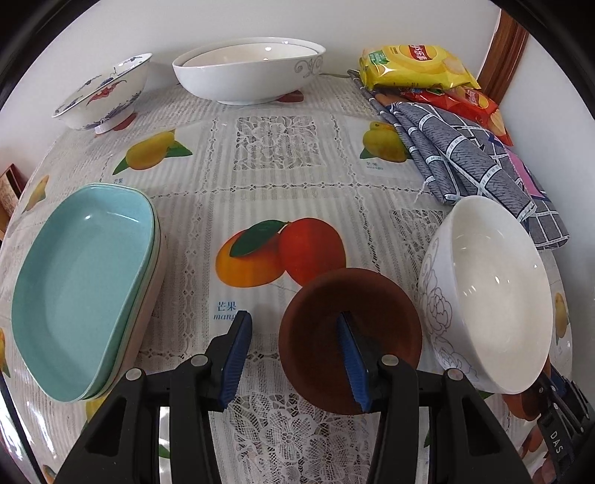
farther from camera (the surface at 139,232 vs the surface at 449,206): The surface at 449,206.
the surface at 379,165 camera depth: 19.2 cm.
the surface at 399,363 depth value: 7.3 cm.
